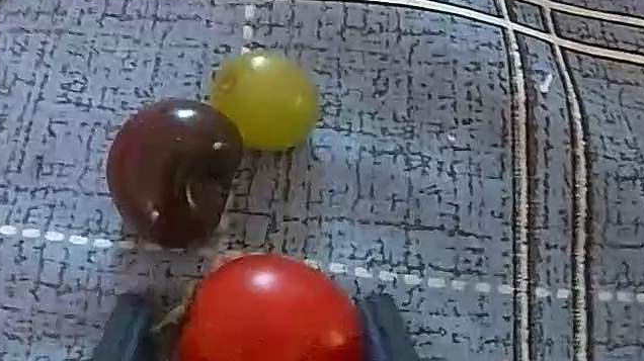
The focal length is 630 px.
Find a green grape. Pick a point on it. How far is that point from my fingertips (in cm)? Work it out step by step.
Where the fingertips would meet: at (252, 312), depth ~ 13.1 cm
Green grape: at (263, 92), depth ~ 13.3 cm
Forward = object depth - fingertip depth = 13.3 - 13.1 = 0.2 cm
Right of the fingertips ~ 0.2 cm
Down from the fingertips ~ -4.7 cm
Straight-line distance = sqrt(forward**2 + right**2 + down**2) = sqrt(0.2**2 + 0.2**2 + (-4.7)**2) = 4.7 cm
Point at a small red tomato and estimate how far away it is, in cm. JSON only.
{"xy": [269, 352], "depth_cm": 10.1}
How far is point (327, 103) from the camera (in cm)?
15.0
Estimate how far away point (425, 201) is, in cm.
14.0
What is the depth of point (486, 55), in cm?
15.5
